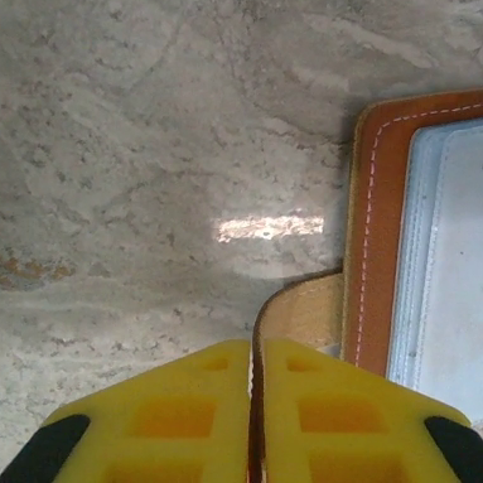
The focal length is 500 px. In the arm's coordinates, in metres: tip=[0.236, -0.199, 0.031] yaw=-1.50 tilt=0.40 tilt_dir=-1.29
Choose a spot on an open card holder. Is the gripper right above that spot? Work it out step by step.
Open card holder: at (376, 218)
Going straight down, the gripper lands at: (221, 308)
Error right in the image ≈ 0.034 m
Error up in the image ≈ 0.019 m
Image right, in the arm's axes = (cos(yaw), sin(yaw)) = (cos(-1.50), sin(-1.50)) = (0.071, -0.997)
Image up, in the arm's axes = (-sin(yaw), cos(yaw)) = (0.997, 0.071)
Move = error right × image right + error up × image up = 0.034 × (0.071, -0.997) + 0.019 × (0.997, 0.071) = (0.021, -0.033) m
Target = tip + move = (0.236, -0.199) + (0.021, -0.033) = (0.257, -0.232) m
Length of the move = √(0.021² + (-0.033)²) = 0.039 m
Lined up (within 0.02 m)? 0.039 ≥ 0.02, so no
